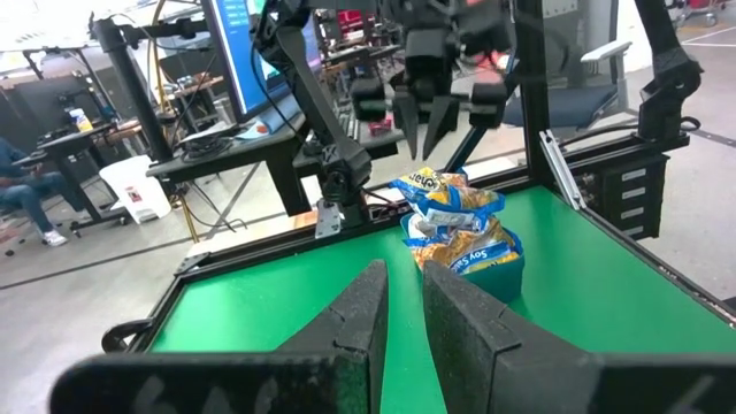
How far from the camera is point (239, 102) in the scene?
0.875 m

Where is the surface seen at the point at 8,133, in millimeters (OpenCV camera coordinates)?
(-3521, -742, 3583)

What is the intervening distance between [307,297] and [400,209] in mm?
251

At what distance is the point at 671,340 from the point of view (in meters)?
0.366

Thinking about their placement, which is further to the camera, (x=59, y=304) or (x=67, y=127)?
(x=67, y=127)

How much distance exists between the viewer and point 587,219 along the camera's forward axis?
575 mm

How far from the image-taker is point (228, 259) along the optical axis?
29.93 inches

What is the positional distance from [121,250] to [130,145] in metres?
1.606

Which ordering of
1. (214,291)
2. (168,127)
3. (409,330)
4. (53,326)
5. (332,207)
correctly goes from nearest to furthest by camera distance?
(409,330) → (214,291) → (332,207) → (168,127) → (53,326)

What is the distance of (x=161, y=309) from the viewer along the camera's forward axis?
64.0cm

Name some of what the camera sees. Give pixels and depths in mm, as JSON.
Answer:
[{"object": "blue tray", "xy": [497, 281], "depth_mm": 451}]

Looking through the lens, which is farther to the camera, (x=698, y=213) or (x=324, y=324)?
(x=698, y=213)

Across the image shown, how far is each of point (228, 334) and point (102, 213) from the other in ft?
14.209

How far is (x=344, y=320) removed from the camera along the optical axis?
6.9 cm

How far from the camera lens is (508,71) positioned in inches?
24.36

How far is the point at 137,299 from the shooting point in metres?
2.489

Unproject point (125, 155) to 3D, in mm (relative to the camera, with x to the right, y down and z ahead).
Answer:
(-2864, -637, 4308)

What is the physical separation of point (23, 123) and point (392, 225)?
4.508 m
